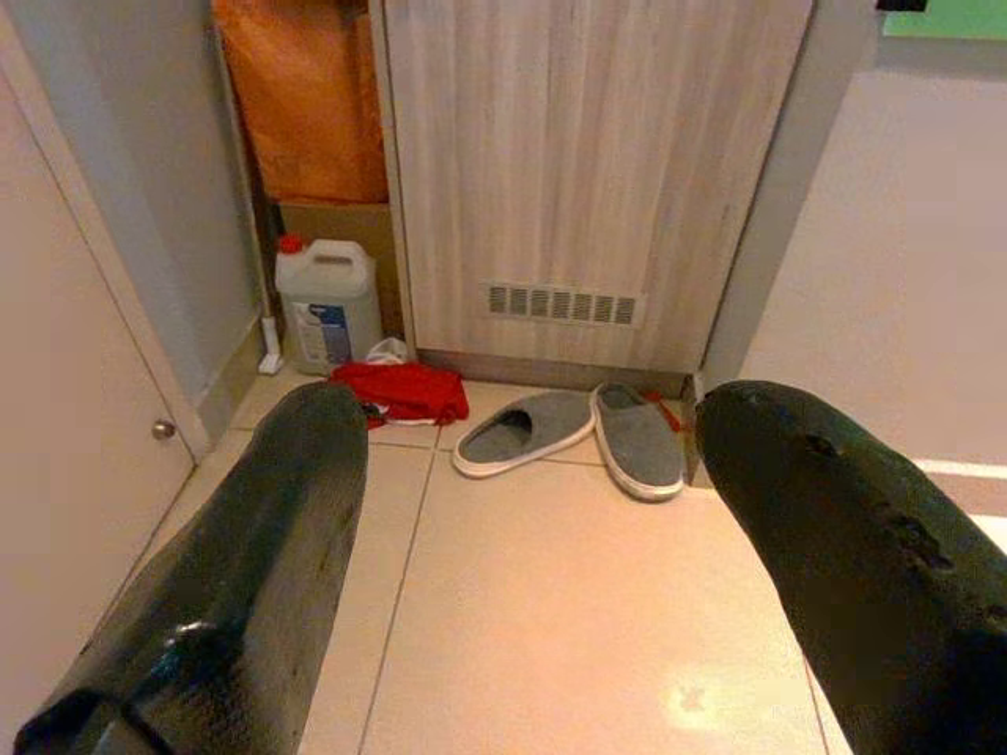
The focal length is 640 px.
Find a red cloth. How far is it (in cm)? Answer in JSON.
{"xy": [417, 392], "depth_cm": 108.8}
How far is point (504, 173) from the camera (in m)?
0.88
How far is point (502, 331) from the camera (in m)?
1.05
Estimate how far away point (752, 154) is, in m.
0.81
